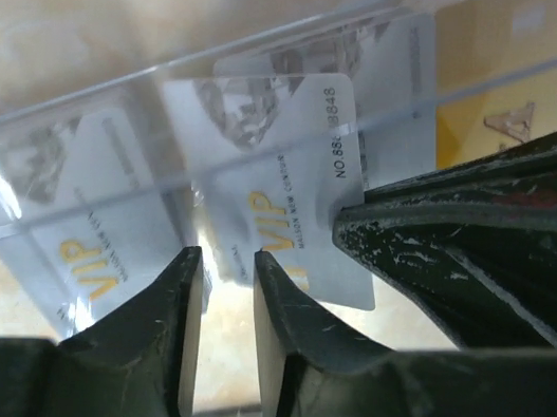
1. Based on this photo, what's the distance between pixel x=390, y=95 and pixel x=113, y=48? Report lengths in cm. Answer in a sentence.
The actual distance between pixel x=390, y=95 and pixel x=113, y=48 is close to 7.7 centimeters.
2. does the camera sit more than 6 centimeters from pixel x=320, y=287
yes
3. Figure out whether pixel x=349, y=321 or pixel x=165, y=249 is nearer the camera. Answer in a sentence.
Between pixel x=165, y=249 and pixel x=349, y=321, the lens is nearest to pixel x=165, y=249.
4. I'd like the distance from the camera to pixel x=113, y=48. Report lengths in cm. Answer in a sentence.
From the lens, pixel x=113, y=48 is about 12.0 centimeters away.
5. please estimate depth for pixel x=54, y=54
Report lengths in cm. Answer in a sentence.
The camera depth at pixel x=54, y=54 is 11.7 centimeters.
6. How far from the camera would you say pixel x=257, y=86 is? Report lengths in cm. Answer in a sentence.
The distance from the camera to pixel x=257, y=86 is 12.2 centimeters.
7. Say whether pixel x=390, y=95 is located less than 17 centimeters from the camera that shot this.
yes
